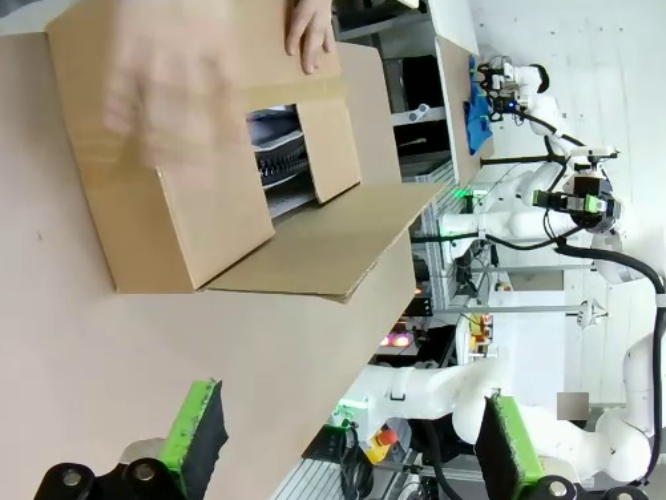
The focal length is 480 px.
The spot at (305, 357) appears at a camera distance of 0.70 m.
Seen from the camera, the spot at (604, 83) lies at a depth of 2.74 m.
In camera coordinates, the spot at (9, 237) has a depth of 0.31 m.
